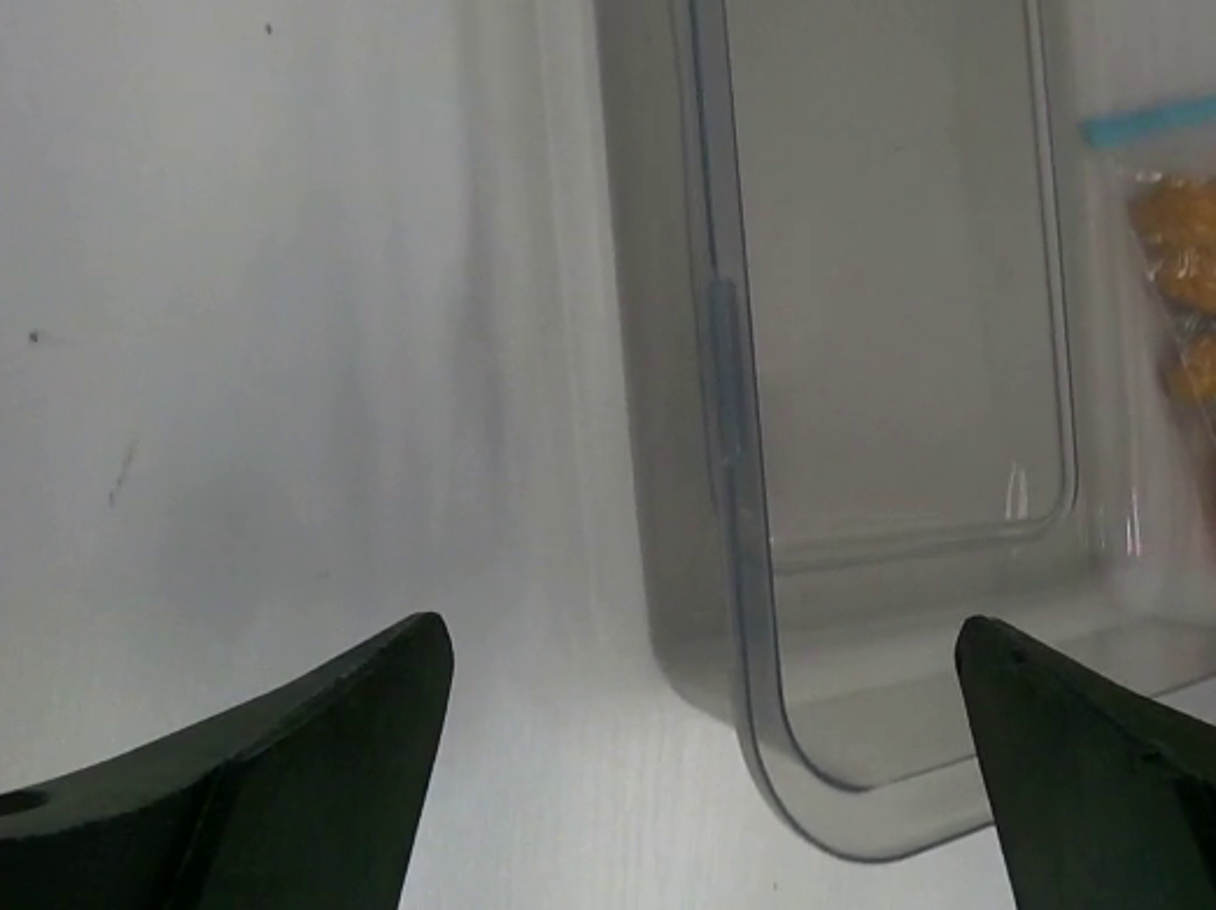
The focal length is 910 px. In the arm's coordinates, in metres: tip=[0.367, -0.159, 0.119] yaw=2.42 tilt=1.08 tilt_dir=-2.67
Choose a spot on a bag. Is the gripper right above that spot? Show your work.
Bag: at (1184, 136)
Going straight down, the gripper lands at: (470, 630)
Error right in the image ≈ 0.349 m
Error up in the image ≈ 0.246 m
Image right, in the arm's axes = (cos(yaw), sin(yaw)) = (cos(2.42), sin(2.42)) = (-0.751, 0.661)
Image up, in the arm's axes = (-sin(yaw), cos(yaw)) = (-0.661, -0.751)
Move = error right * image right + error up * image up = 0.349 * (-0.751, 0.661) + 0.246 * (-0.661, -0.751) = (-0.425, 0.046) m
Target = tip + move = (0.367, -0.159) + (-0.425, 0.046) = (-0.058, -0.113) m
Distance to move = sqrt((-0.425)^2 + 0.046^2) = 0.427 m
Lined up (within 0.02 m)? 0.427 >= 0.02, so no
